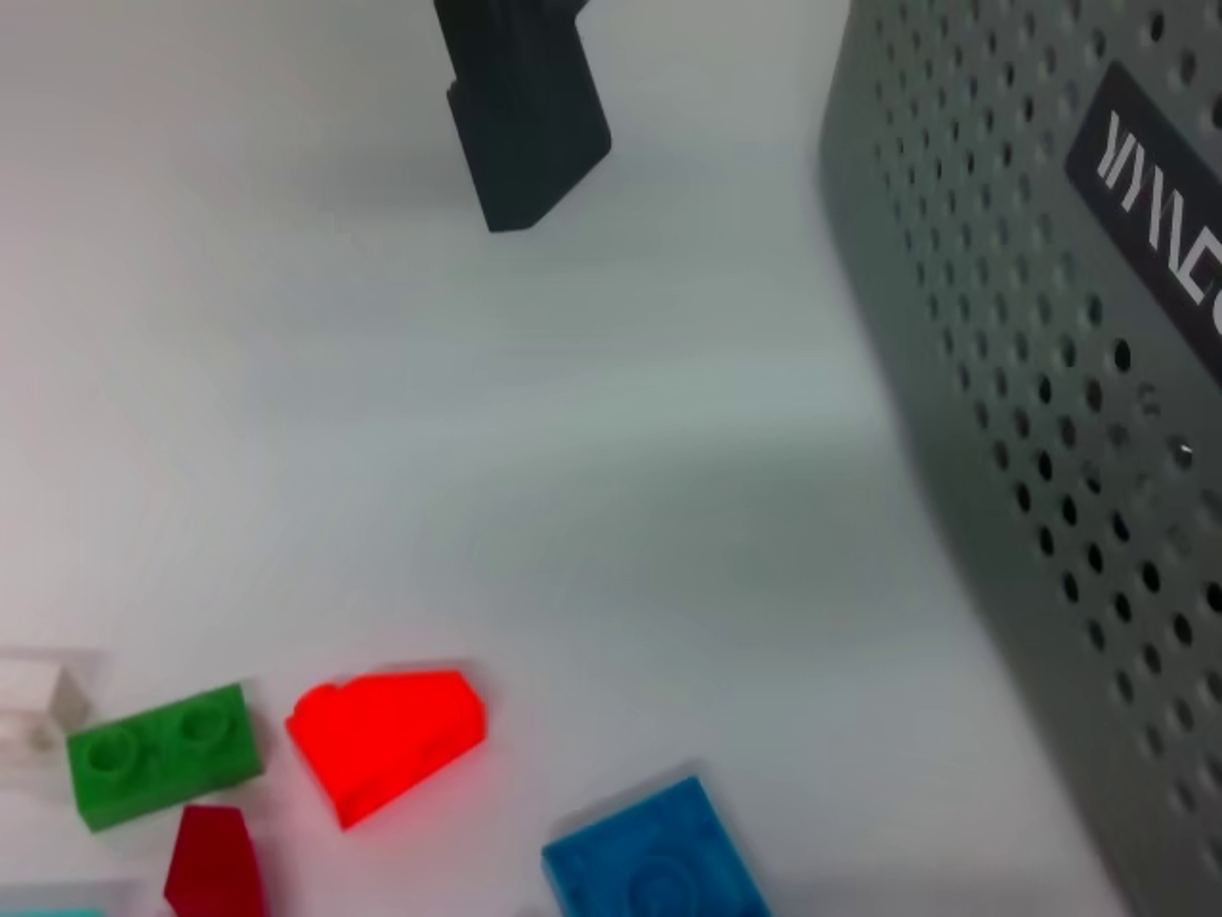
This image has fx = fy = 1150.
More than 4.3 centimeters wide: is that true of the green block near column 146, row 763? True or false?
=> False.
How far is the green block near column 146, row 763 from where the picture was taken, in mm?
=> 205 millimeters.
